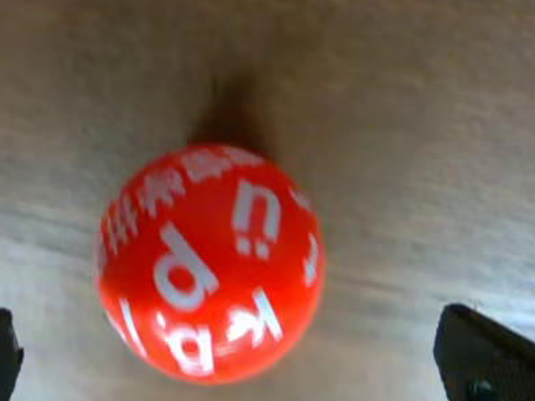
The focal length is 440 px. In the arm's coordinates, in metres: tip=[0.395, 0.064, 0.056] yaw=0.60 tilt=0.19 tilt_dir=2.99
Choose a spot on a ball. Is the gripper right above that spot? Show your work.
Ball: at (210, 248)
Where the gripper would land: (229, 319)
Gap right in the image ~ -0.005 m
Gap up in the image ~ 0.014 m
Image right, in the arm's axes = (cos(yaw), sin(yaw)) = (cos(0.60), sin(0.60)) = (0.825, 0.565)
Image up, in the arm's axes = (-sin(yaw), cos(yaw)) = (-0.565, 0.825)
Move = gap right * image right + gap up * image up = -0.005 * (0.825, 0.565) + 0.014 * (-0.565, 0.825) = (-0.012, 0.009) m
Goal = tip + move = (0.395, 0.064) + (-0.012, 0.009) = (0.383, 0.073) m
Length of the move = sqrt((-0.012)**2 + 0.009**2) = 0.015 m
Lined up (within 0.02 m)? 0.015 < 0.02, so yes
